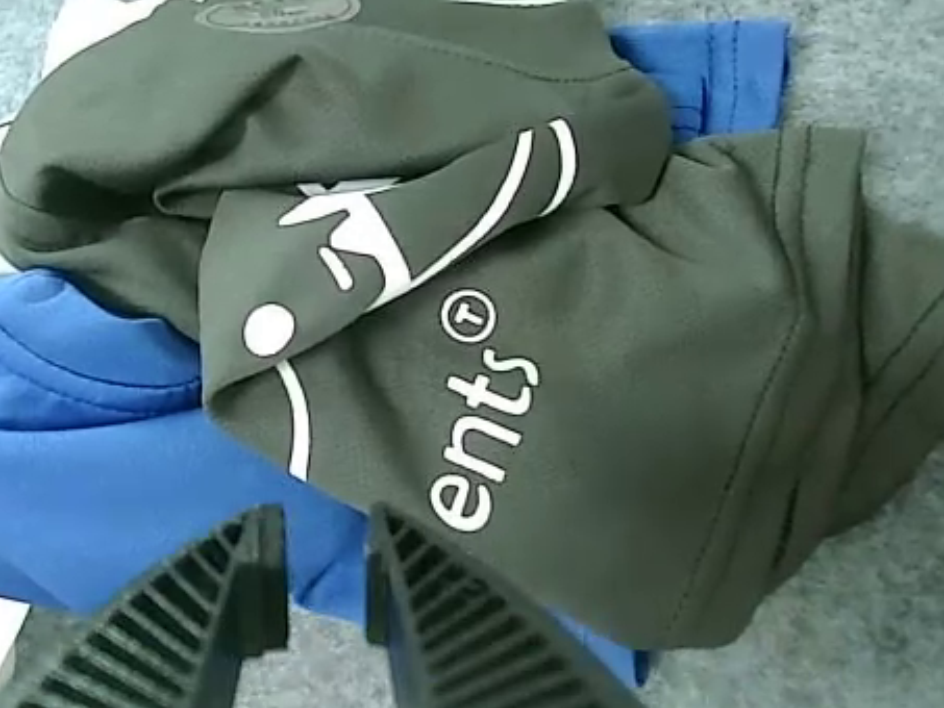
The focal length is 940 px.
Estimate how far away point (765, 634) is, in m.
0.23
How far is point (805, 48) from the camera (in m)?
0.26
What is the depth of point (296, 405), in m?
0.20
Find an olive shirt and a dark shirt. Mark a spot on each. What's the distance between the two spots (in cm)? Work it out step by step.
Olive shirt: pixel (592, 390), depth ≈ 20.5 cm
Dark shirt: pixel (549, 327), depth ≈ 20.9 cm
Difference across the image ≈ 1.6 cm
Depth difference = 20.9 - 20.5 = 0.4 cm
Distance = √(difference across the image² + depth difference²) = √(1.6² + 0.4²) = 1.6 cm
